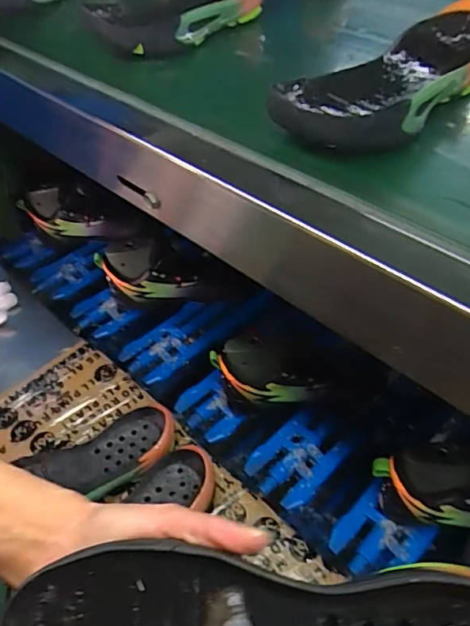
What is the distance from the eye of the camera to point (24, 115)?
1.859 ft

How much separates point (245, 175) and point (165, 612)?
289mm

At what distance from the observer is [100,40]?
1.700 ft

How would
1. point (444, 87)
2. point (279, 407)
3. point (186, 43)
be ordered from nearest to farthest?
1. point (444, 87)
2. point (186, 43)
3. point (279, 407)

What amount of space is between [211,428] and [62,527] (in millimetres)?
427

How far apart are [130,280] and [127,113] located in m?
0.370

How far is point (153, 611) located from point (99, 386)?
0.487 m

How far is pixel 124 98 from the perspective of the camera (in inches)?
18.90

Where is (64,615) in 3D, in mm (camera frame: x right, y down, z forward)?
(-87, 154, 244)

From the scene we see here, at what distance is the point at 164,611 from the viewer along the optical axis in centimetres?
24.6

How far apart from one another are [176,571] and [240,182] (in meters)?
0.255

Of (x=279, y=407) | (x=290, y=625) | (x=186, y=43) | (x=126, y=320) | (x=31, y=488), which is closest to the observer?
(x=290, y=625)

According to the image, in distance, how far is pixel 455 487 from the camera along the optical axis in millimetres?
526

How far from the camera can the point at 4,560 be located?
273 millimetres

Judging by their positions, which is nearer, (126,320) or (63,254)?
(126,320)

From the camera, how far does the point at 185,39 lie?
0.541m

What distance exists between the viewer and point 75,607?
245 millimetres

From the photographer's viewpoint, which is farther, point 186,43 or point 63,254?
point 63,254

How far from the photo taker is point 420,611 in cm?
22.0

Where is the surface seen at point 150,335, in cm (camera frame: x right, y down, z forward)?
(-13.9, 3.8, 81.0)

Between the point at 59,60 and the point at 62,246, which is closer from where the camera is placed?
the point at 59,60

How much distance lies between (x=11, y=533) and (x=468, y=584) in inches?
9.37

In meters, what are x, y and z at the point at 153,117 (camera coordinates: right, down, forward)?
(-0.073, -0.175, 0.449)
